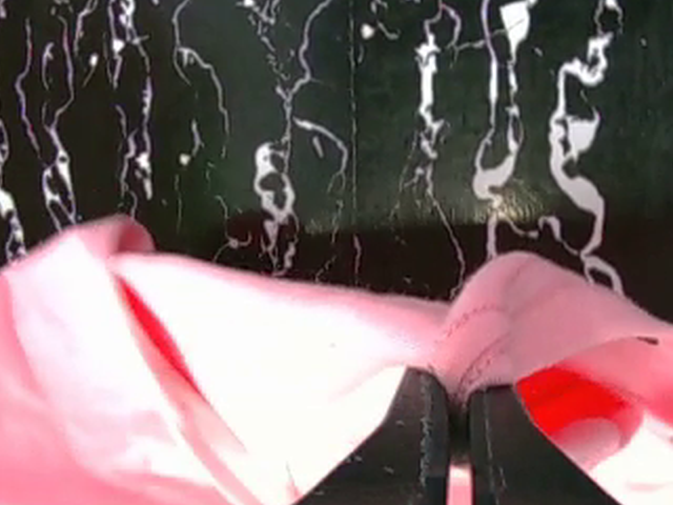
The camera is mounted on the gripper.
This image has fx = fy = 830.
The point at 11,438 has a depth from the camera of 43 centimeters.
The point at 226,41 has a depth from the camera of 47 centimeters.
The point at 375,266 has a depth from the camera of 43 centimeters.
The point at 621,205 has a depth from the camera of 36 centimeters.
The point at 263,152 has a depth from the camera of 46 centimeters.
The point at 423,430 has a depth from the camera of 10 centimeters.
